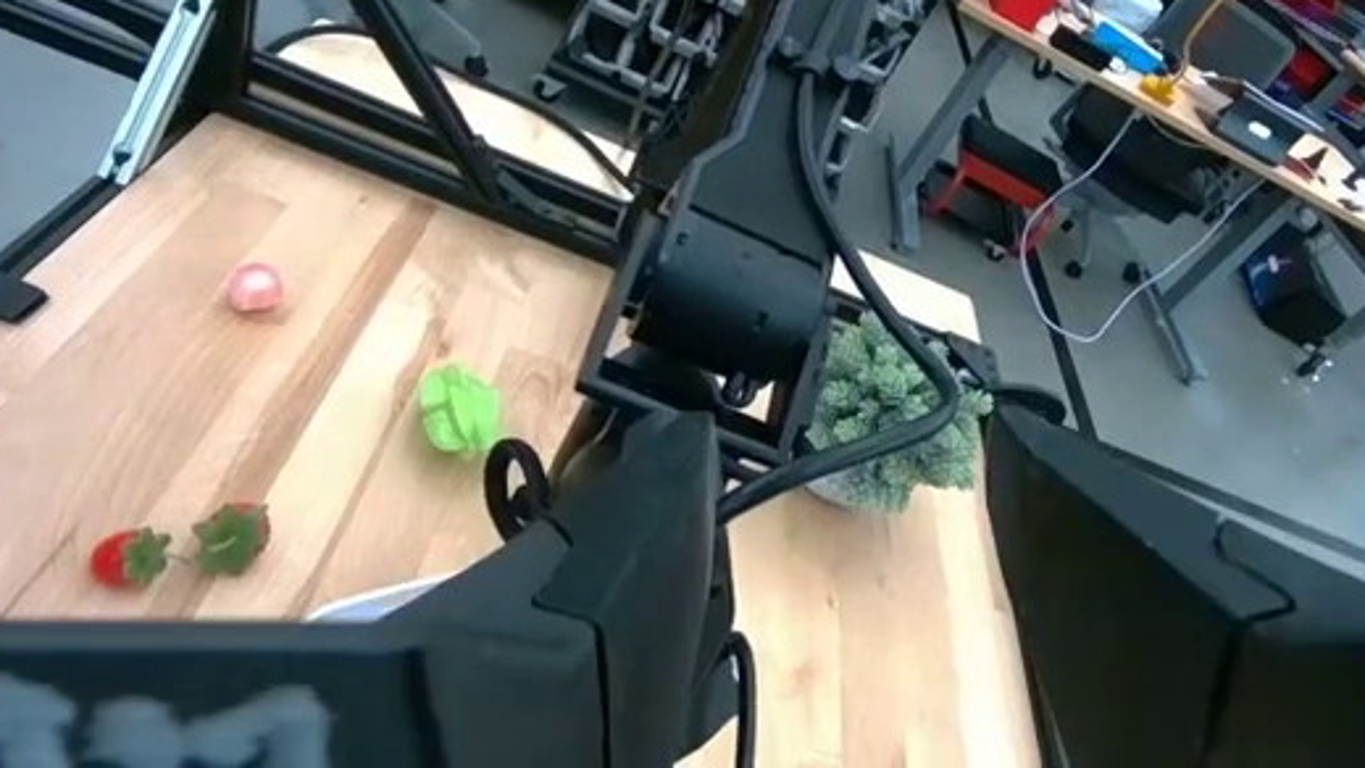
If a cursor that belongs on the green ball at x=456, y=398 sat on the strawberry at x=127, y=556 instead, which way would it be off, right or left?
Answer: Left.
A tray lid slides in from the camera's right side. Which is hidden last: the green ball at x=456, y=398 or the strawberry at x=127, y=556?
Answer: The strawberry.
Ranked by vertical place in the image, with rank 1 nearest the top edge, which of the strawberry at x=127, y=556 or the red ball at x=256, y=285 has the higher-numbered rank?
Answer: The strawberry.
